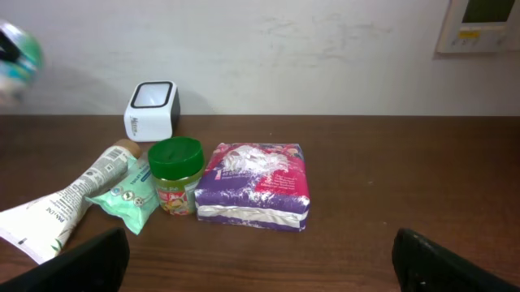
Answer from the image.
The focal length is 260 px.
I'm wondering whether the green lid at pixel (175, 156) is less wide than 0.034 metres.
no
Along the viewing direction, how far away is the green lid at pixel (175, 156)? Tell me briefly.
The camera is 0.31 metres from the green lid at pixel (175, 156).
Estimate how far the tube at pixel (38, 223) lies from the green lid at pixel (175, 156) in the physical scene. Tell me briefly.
Estimated: 0.16 metres.
